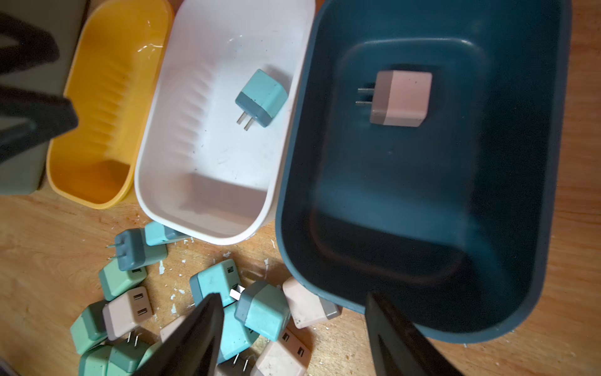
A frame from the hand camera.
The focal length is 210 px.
The vertical direction in the image that takes the gripper away from the yellow tray at (113,75) is down.
If the white tray at (207,171) were picked up and set down at the dark blue tray at (414,213), it would have traveled across the image to the right.
To place the dark blue tray at (414,213) at the yellow tray at (113,75), the robot would have to move it horizontally to the left in the image.
Measured against the teal plug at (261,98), the dark blue tray at (414,213) falls to the right in the image.
the dark blue tray at (414,213) is the destination; in depth from the camera, the yellow tray at (113,75) goes closer
Looking at the image, the yellow tray at (113,75) is positioned relative to the dark blue tray at (414,213) in this vertical direction: up.
The white tray at (207,171) is the target; the vertical direction the teal plug needs to travel in the image is down.
